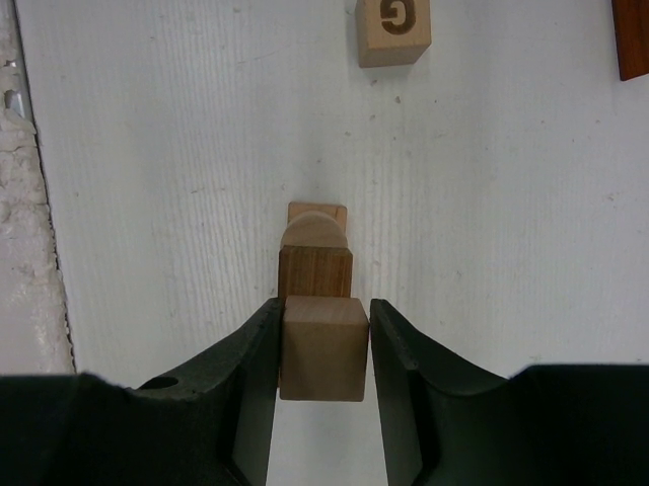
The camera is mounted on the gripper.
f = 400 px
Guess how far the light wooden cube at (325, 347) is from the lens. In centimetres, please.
Approximately 12.9 cm.
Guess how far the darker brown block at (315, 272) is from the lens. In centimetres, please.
Approximately 16.1 cm.
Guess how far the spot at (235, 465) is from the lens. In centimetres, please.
Approximately 7.5 cm.
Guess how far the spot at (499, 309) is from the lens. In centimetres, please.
Approximately 22.8 cm.
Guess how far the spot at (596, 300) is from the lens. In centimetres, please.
Approximately 23.1 cm.
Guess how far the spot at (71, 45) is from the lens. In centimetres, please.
Approximately 19.4 cm.
